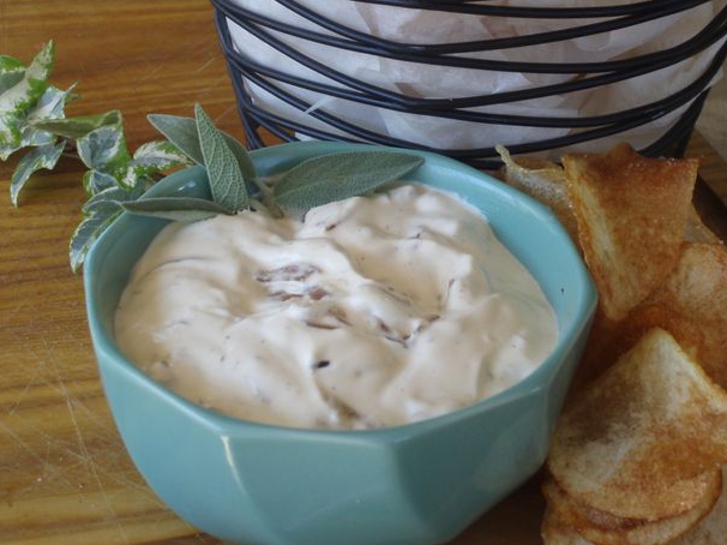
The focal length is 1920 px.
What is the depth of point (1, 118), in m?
0.655
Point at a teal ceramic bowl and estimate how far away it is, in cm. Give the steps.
Location: (343, 466)
Edges: (124, 441), (574, 369)
Apparent size = sqrt((574 - 124)^2 + (441 - 369)^2) = 456 px
Physical size ≈ 11.3 cm
Depth = focal length * physical size / apparent size = 1920 * 11.3 / 456 = 47.6 cm
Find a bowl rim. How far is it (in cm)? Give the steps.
Location: (347, 436)
Edges: (88, 317), (595, 292)
Apparent size = sqrt((595 - 88)^2 + (317 - 292)^2) = 508 px
Physical size ≈ 12.8 cm
Depth = focal length * physical size / apparent size = 1920 * 12.8 / 508 = 48.4 cm
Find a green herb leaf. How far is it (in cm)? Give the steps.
Location: (341, 177)
Edges: (274, 193), (420, 157)
Apparent size = sqrt((420 - 274)^2 + (193 - 157)^2) = 150 px
Physical size ≈ 4.2 cm
Depth = focal length * physical size / apparent size = 1920 * 4.2 / 150 = 53.8 cm
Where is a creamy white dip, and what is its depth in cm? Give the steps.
Location: (337, 311)
Edges: (118, 315), (550, 307)
Apparent size = sqrt((550 - 118)^2 + (315 - 307)^2) = 432 px
Physical size ≈ 11.0 cm
Depth = focal length * physical size / apparent size = 1920 * 11.0 / 432 = 48.9 cm
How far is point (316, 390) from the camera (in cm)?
46.5
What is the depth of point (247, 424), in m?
0.455
